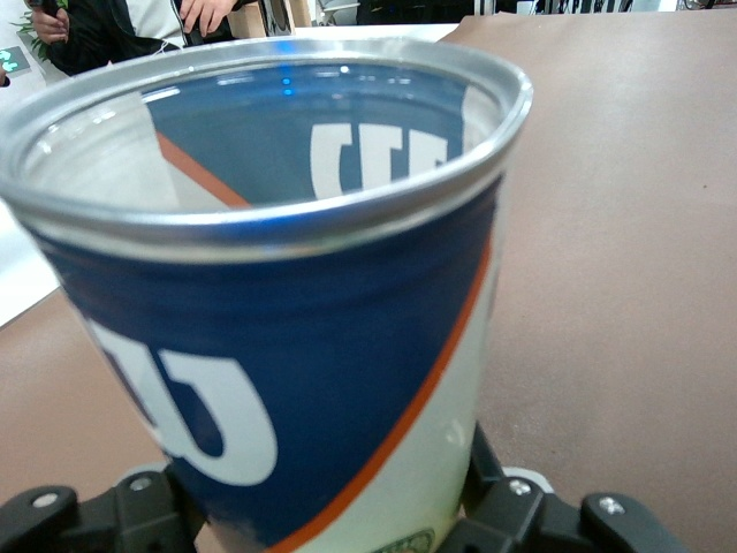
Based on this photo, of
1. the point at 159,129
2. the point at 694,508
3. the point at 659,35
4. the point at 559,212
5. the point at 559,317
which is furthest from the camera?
the point at 659,35

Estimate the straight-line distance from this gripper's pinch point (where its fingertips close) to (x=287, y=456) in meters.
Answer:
0.083

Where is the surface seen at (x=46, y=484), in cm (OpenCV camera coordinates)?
(-18.5, 11.5, 25.1)

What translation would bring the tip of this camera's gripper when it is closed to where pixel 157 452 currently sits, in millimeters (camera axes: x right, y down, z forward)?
(-115, 37, 95)

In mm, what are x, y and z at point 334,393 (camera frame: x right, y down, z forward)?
(-7, 20, 80)

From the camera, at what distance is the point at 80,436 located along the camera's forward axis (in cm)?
27.4

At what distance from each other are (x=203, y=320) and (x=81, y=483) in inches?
9.80

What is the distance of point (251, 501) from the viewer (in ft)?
0.313

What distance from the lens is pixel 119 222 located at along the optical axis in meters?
0.062

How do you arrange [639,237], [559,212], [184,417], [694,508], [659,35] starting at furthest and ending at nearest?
[659,35]
[559,212]
[639,237]
[694,508]
[184,417]

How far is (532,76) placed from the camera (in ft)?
2.320

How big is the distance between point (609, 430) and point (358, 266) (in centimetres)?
22.8

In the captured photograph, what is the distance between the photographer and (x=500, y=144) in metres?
0.077

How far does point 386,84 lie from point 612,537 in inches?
4.96

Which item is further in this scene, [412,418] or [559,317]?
[559,317]

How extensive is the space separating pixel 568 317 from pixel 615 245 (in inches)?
3.82

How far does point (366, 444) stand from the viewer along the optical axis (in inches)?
3.49

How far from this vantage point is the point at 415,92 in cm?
12.6

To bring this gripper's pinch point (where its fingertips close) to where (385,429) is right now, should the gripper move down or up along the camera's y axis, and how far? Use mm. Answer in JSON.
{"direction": "up", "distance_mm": 33}

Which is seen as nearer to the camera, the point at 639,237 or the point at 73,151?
the point at 73,151

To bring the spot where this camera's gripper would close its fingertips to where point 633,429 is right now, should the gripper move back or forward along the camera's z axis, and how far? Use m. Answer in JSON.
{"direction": "forward", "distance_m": 0.073}

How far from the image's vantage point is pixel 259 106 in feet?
0.459

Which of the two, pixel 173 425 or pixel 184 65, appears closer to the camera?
pixel 173 425

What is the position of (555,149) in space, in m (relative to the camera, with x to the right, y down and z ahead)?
(0.207, -0.149, 0.501)

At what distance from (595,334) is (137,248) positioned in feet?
0.957

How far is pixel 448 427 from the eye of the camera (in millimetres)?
102

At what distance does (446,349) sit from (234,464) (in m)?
0.049
